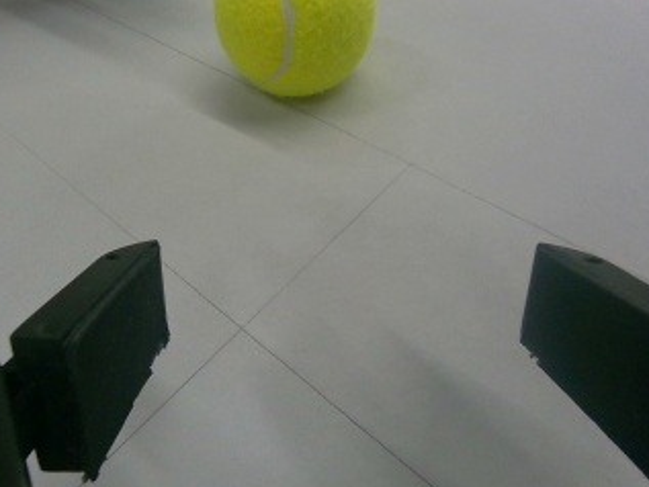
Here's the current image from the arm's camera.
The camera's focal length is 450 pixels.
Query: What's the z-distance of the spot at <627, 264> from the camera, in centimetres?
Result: The camera is 14.8 centimetres from the spot at <627, 264>.
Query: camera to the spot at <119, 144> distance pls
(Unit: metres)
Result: That's 0.185 metres.
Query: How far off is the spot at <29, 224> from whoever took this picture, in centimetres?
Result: About 15.8 centimetres.
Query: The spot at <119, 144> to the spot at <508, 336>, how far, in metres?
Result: Roughly 0.166 metres in a straight line.
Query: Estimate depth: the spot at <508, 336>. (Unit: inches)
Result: It's roughly 5.2 inches from the lens.
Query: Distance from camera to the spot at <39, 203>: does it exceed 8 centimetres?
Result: yes
